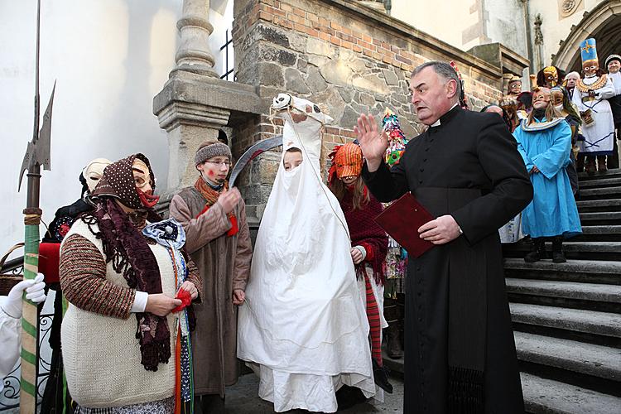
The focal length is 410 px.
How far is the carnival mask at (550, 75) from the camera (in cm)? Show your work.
Edge pixels: (548, 66), (554, 87)
Physical span ≈ 32.9 cm
Span in the image = √((554 - 548)² + (87 - 66)²) = 22 px
Depth = focal length × physical span / span in the image = 410 × 32.9 / 22 = 613.1 cm
